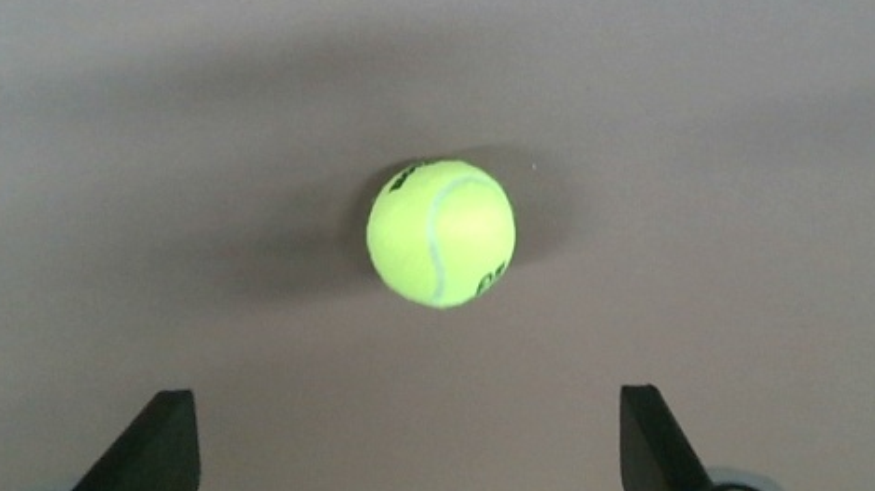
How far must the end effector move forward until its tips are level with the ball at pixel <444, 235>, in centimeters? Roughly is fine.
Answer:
16 centimeters.
